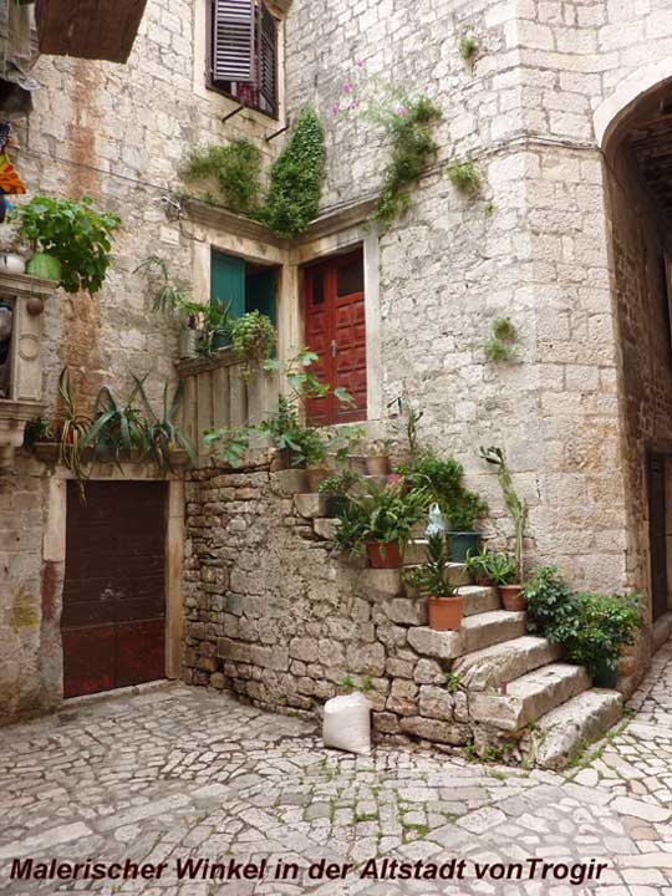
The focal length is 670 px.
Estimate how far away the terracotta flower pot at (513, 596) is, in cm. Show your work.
Endpoints: (499, 598), (525, 598)
True size ≈ 19.8 cm
Apparent size = 525 − 499 = 26 px
Distance = focal length × true size ÷ apparent size = 670 × 19.8 ÷ 26 = 510.2 cm
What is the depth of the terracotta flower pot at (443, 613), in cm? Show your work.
Endpoints: (445, 596), (445, 631)
True size ≈ 22.9 cm
Apparent size = 631 − 596 = 35 px
Distance = focal length × true size ÷ apparent size = 670 × 22.9 ÷ 35 = 438.4 cm
